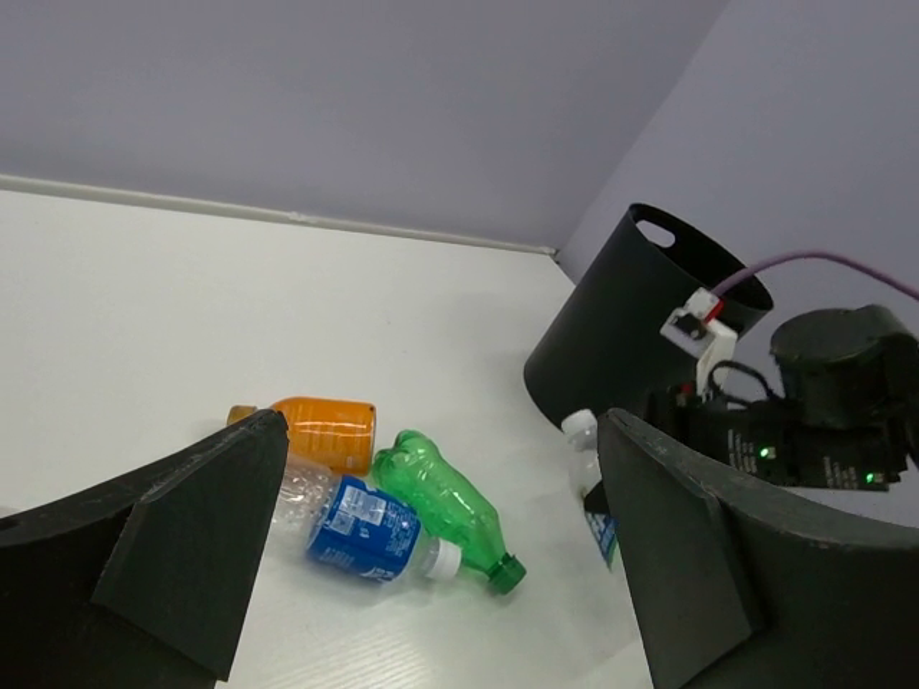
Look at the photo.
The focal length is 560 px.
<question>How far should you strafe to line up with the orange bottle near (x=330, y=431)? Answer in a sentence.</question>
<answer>In the left-right direction, the orange bottle near (x=330, y=431) is displaced from the claw by 10.0 centimeters to the left.</answer>
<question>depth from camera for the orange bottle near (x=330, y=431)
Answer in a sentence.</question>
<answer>The camera sees the orange bottle near (x=330, y=431) at a depth of 45.2 centimeters.</answer>
